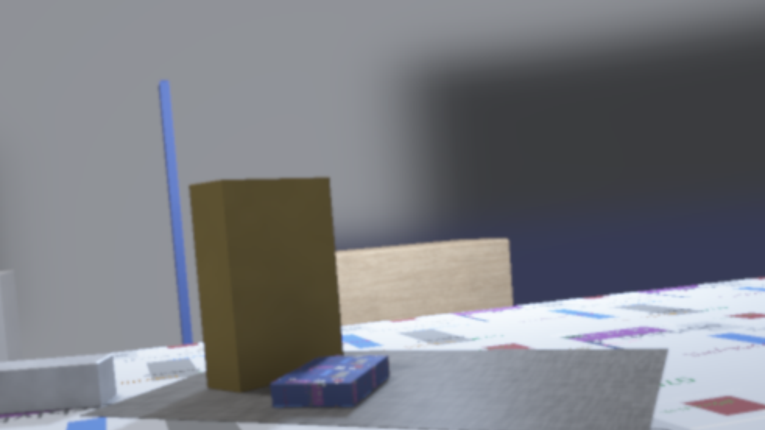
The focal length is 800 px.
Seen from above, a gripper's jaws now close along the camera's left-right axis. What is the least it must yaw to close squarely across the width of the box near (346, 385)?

15 deg

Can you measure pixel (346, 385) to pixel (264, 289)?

16 cm

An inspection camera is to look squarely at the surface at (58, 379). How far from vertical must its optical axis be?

90 deg

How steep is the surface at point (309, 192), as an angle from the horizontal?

90 deg

